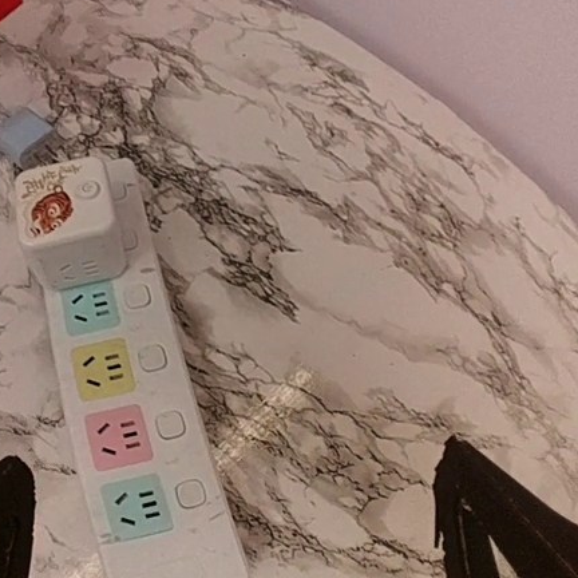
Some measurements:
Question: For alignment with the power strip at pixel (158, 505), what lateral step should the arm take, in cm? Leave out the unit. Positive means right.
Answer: -4

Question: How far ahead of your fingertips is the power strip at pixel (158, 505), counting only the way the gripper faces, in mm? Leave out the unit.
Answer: 83

